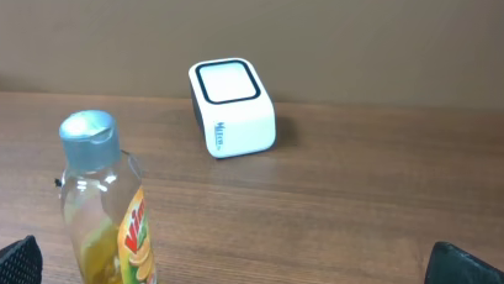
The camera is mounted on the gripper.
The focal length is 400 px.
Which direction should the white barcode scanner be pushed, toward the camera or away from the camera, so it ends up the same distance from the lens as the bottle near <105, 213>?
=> toward the camera
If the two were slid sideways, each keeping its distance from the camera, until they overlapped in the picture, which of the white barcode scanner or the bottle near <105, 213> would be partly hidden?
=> the white barcode scanner
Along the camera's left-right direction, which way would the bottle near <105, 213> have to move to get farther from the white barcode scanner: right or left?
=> left
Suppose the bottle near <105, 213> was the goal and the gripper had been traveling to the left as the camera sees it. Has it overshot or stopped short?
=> stopped short
